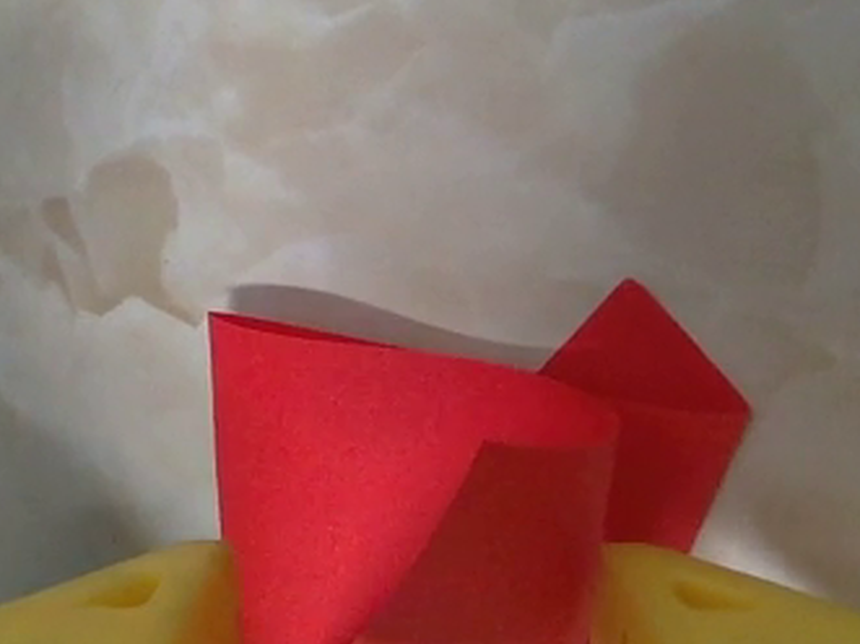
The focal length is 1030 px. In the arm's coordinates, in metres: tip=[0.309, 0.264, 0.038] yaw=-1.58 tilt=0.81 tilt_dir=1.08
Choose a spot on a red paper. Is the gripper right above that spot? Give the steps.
Red paper: pixel (419, 502)
Spot straight below the gripper: (532, 533)
Gap right in the image ~ -0.021 m
Gap up in the image ~ -0.004 m
Image right, in the arm's axes = (cos(yaw), sin(yaw)) = (cos(-1.58), sin(-1.58)) = (-0.009, -1.000)
Image up, in the arm's axes = (-sin(yaw), cos(yaw)) = (1.000, -0.009)
Move = gap right * image right + gap up * image up = -0.021 * (-0.009, -1.000) + (-0.004) * (1.000, -0.009) = (-0.004, 0.021) m
New position = tip + move = (0.309, 0.264) + (-0.004, 0.021) = (0.305, 0.285) m
Distance to move = sqrt((-0.004)**2 + 0.021**2) = 0.021 m
Lined up (within 0.02 m)? 0.021 >= 0.02, so no
